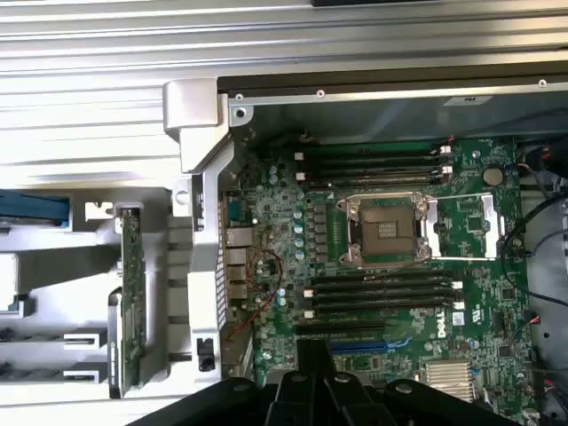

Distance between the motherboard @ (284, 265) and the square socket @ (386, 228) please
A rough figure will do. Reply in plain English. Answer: A string stretched from the motherboard @ (284, 265) to the square socket @ (386, 228) would measure 11 centimetres.
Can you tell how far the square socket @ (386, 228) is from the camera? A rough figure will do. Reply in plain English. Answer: The depth of the square socket @ (386, 228) is 36 centimetres.
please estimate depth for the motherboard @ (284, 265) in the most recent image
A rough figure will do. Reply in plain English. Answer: The camera is separated from the motherboard @ (284, 265) in the most recent image by 36 centimetres.
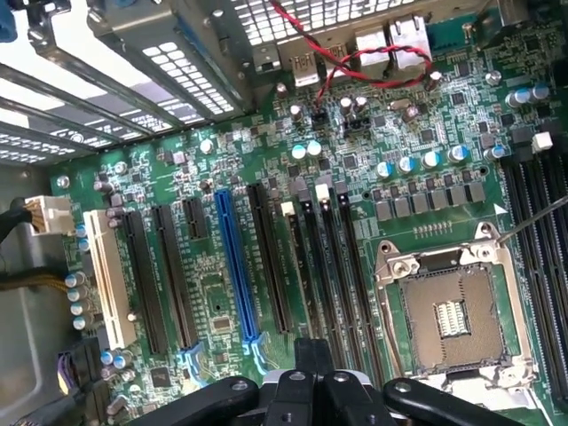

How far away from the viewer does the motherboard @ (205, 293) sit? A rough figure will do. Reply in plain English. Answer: The camera is separated from the motherboard @ (205, 293) by 22 centimetres.
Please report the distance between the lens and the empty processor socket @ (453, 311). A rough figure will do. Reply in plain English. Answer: The empty processor socket @ (453, 311) appears at a camera distance of 20 centimetres.
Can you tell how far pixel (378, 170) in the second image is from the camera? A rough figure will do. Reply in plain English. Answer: The z-distance from the camera to pixel (378, 170) in the second image is 20 centimetres.
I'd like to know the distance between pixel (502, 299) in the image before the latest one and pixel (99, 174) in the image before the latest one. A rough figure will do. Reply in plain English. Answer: The straight-line distance between pixel (502, 299) in the image before the latest one and pixel (99, 174) in the image before the latest one is 45 centimetres.
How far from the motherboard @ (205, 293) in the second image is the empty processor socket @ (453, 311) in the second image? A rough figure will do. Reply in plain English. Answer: A string stretched from the empty processor socket @ (453, 311) in the second image to the motherboard @ (205, 293) in the second image would measure 15 centimetres.
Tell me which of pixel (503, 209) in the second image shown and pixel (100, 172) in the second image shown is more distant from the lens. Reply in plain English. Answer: For pixel (503, 209) in the second image shown versus pixel (100, 172) in the second image shown, the deeper object is pixel (100, 172) in the second image shown.
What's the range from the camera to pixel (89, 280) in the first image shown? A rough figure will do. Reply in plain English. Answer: Pixel (89, 280) in the first image shown appears at a camera distance of 37 centimetres.
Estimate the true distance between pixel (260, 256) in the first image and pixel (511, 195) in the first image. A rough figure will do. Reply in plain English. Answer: A straight line from pixel (260, 256) in the first image to pixel (511, 195) in the first image would be 27 centimetres long.
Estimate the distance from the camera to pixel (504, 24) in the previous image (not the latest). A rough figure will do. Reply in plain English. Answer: The depth at pixel (504, 24) in the previous image (not the latest) is 38 centimetres.
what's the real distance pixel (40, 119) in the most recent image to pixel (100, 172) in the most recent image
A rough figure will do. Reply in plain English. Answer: Pixel (40, 119) in the most recent image and pixel (100, 172) in the most recent image sit about 7 centimetres from each other.
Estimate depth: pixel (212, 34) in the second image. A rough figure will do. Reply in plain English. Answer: Pixel (212, 34) in the second image has a depth from the camera of 14 centimetres.
